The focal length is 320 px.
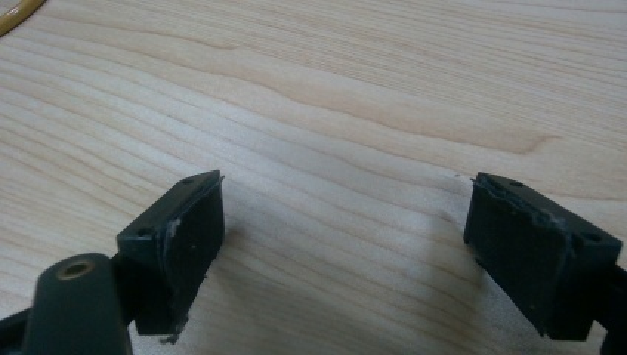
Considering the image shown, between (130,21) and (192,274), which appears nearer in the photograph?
(192,274)

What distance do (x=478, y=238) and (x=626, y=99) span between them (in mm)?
120

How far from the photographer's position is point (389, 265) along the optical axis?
0.413 ft

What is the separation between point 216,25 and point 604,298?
0.622 feet

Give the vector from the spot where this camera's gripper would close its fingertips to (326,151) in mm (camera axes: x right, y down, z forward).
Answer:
(-3, -18, 31)

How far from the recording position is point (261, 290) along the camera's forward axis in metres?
0.125

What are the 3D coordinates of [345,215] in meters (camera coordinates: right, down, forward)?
(0.013, 0.016, 0.134)

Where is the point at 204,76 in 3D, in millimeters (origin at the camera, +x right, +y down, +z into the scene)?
(-55, -51, 162)

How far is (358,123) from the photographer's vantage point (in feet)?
0.485

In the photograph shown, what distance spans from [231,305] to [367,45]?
0.138 m

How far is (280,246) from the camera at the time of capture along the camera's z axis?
0.429ft

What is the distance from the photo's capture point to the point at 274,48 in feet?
0.546

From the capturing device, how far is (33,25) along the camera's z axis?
7.18 inches

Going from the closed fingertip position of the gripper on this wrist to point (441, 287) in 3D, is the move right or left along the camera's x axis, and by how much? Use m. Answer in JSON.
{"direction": "right", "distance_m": 0.040}

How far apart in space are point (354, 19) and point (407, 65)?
4.0cm

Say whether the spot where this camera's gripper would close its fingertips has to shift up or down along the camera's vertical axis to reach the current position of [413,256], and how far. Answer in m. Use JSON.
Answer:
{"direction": "down", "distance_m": 0.025}

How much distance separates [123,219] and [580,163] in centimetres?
19.8

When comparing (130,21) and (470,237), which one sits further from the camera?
(130,21)

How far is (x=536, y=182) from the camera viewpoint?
134 millimetres

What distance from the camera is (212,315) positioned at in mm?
124

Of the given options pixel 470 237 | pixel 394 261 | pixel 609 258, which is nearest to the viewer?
pixel 609 258

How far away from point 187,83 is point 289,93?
53 millimetres

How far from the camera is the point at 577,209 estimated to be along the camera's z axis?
0.426 feet

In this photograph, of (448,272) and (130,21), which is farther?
(130,21)

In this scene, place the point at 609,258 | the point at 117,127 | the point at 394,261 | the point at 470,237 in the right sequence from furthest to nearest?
the point at 117,127, the point at 394,261, the point at 470,237, the point at 609,258

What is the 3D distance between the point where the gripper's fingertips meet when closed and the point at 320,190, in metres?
0.026

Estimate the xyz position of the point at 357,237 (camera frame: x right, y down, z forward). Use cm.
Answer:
(1.8, 2.4, 13.0)
